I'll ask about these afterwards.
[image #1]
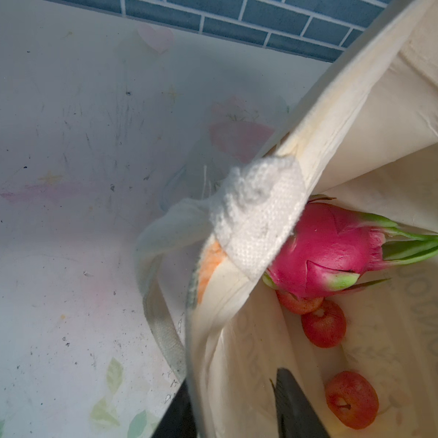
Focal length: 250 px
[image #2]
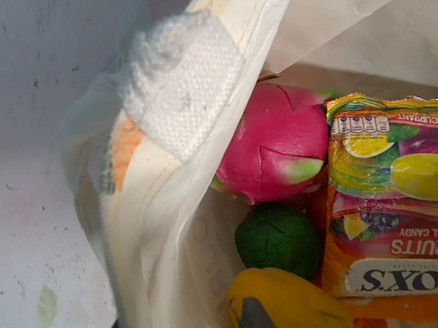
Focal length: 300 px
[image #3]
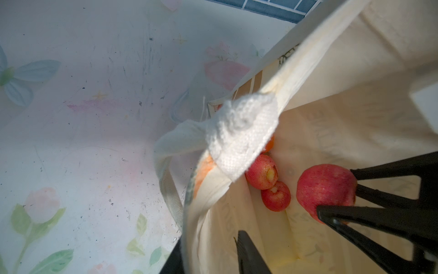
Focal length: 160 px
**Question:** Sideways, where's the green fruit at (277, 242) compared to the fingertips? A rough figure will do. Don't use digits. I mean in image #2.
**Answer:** right: six centimetres

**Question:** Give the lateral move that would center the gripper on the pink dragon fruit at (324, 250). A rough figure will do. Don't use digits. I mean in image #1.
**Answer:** right: six centimetres

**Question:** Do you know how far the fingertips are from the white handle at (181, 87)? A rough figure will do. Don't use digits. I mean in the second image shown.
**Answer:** seven centimetres

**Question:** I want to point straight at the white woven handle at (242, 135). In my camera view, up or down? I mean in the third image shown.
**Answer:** up

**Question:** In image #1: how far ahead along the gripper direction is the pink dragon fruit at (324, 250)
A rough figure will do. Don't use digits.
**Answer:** ten centimetres

